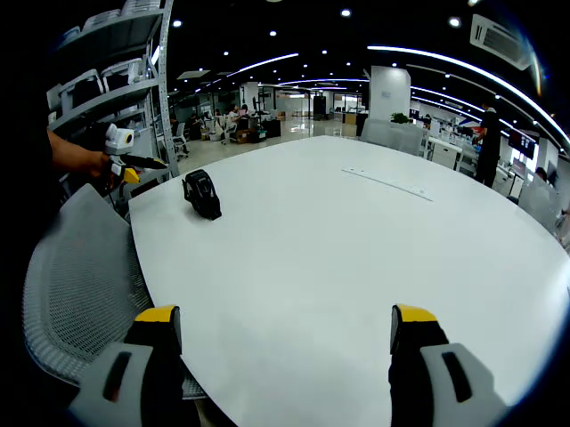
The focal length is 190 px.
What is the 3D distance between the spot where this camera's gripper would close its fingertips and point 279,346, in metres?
0.076

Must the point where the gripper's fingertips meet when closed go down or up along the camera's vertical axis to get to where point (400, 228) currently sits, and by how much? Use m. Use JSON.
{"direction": "up", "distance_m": 0.047}

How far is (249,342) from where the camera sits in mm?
162

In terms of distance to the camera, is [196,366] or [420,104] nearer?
[196,366]

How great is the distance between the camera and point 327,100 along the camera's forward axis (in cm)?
547.8

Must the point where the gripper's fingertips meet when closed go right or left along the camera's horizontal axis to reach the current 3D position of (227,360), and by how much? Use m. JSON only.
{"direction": "left", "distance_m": 0.065}

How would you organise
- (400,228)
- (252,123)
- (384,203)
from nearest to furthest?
1. (400,228)
2. (384,203)
3. (252,123)

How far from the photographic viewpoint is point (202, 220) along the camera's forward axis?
0.352 metres

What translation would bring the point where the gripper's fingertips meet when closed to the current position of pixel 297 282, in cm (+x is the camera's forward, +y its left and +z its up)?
(10.4, -0.7, -1.7)

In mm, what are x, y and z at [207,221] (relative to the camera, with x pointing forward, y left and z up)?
(347, 161, -3)

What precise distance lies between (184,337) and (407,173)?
0.747 meters

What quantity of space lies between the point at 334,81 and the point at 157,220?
707.8cm

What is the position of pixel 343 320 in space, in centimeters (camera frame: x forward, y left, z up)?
(18.2, -6.1, -11.1)

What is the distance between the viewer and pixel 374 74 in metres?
3.973

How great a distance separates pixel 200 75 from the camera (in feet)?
13.269

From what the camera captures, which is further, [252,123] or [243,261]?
[252,123]

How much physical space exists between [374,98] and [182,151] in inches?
225.03

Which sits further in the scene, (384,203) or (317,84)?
(317,84)

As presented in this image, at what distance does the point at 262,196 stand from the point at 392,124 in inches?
47.05

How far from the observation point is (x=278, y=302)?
0.673 ft

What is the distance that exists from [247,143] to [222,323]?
192.41 inches

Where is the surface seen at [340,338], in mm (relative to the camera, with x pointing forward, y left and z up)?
(164, -54, -124)

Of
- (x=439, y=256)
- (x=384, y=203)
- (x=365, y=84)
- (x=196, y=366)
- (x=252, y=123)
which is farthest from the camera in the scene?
(x=365, y=84)

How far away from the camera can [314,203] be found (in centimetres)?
39.4

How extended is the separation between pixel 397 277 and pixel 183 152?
16.901 feet

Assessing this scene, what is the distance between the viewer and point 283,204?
1.293 feet

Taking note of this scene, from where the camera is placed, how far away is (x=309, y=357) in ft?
0.489
